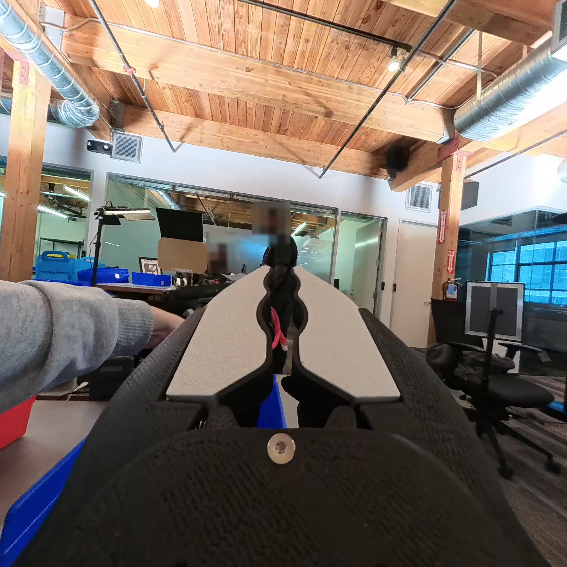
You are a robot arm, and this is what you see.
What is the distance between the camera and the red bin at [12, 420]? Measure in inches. 13.9
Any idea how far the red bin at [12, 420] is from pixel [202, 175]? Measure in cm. 409.5
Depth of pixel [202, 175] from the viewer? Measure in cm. 383.9
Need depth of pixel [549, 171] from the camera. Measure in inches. 132.7
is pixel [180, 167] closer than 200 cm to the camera No
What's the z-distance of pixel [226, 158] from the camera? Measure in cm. 388.8
